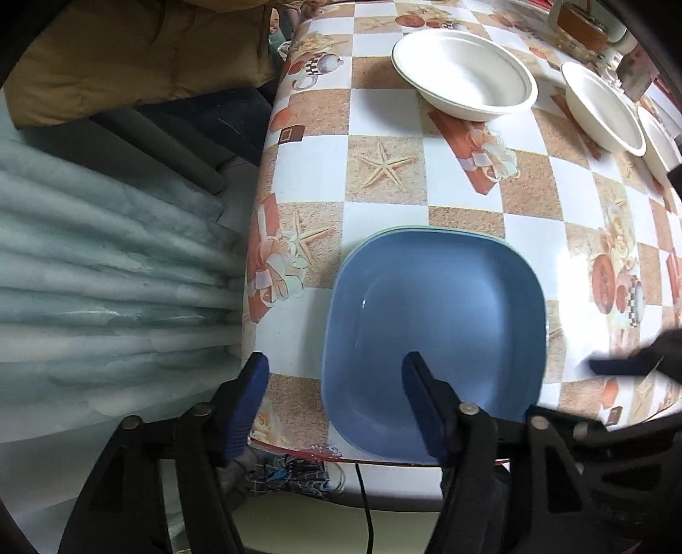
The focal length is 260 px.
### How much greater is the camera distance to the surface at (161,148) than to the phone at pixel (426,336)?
Not in view

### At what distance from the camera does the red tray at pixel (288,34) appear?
Red tray not visible

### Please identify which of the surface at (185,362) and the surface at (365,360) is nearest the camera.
The surface at (365,360)

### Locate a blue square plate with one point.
(434,315)

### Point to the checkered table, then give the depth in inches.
(383,170), 7.6 inches

